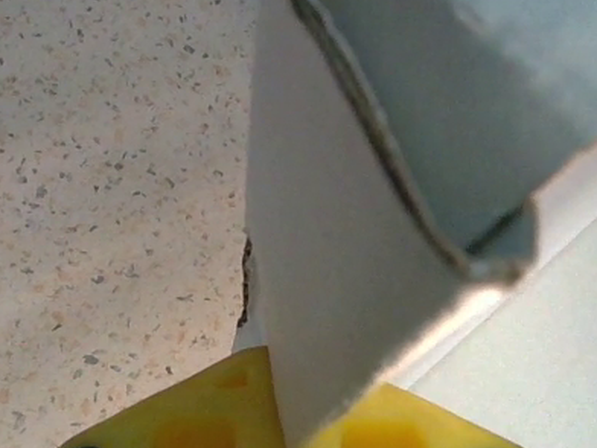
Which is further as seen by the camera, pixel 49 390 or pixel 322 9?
pixel 49 390

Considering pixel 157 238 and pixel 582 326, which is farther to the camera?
pixel 157 238

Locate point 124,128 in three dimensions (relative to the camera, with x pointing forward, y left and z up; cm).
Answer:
(21.5, 6.4, 3.5)

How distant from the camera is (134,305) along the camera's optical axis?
0.21 m

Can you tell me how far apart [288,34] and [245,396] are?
0.04 meters

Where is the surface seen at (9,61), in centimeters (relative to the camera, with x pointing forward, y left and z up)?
(19.1, 9.7, 5.4)

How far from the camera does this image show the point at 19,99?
0.19 meters

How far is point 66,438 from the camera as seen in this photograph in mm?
193

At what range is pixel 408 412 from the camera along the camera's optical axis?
0.07m

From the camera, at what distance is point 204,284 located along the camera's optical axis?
23.0 cm

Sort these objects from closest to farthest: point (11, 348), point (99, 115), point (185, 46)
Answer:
point (11, 348) < point (99, 115) < point (185, 46)

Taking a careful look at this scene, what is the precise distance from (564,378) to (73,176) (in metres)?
0.17

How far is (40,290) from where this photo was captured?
192 mm

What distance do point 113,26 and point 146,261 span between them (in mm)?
89

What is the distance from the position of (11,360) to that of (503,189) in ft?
0.58

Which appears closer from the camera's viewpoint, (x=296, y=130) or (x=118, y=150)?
(x=296, y=130)

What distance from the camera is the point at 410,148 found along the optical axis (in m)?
0.05

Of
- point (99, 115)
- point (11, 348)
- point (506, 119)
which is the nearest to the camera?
point (506, 119)

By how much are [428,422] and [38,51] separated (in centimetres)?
18.3

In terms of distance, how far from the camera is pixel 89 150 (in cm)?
20.6

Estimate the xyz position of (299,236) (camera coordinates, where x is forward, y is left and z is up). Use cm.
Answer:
(6.5, 0.0, -0.1)

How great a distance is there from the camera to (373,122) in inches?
2.09

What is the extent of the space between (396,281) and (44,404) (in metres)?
0.17
